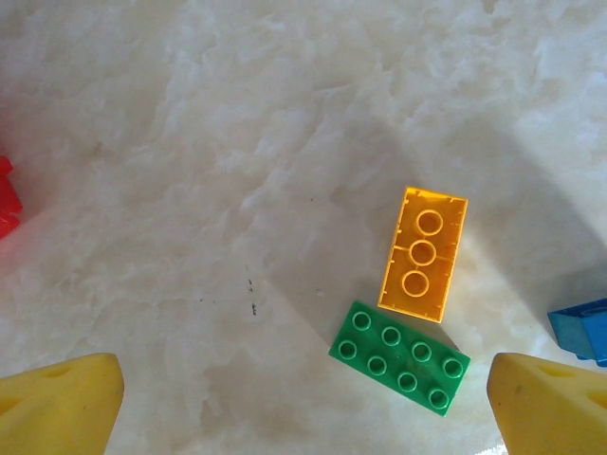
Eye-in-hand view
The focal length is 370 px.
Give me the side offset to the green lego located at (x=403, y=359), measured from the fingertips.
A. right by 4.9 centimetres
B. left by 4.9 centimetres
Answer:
A
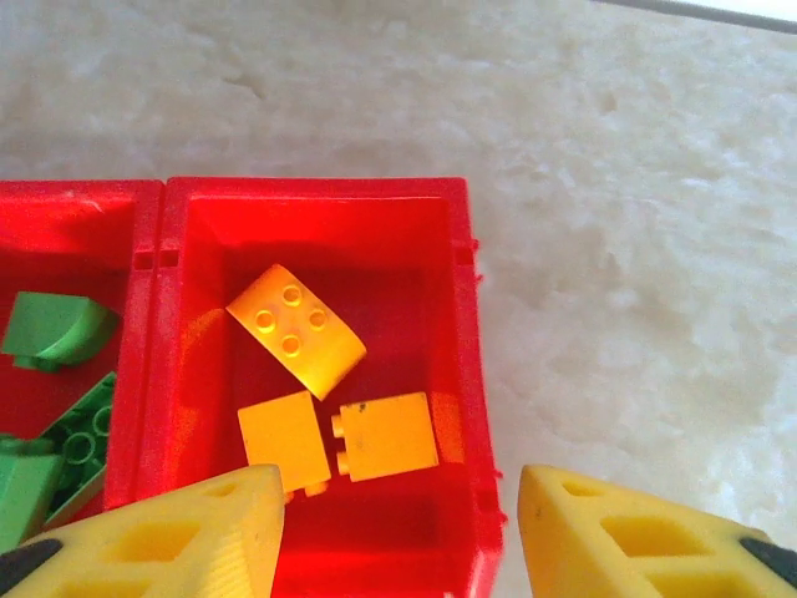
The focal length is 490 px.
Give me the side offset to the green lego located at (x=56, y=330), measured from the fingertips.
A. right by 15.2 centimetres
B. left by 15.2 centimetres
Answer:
B
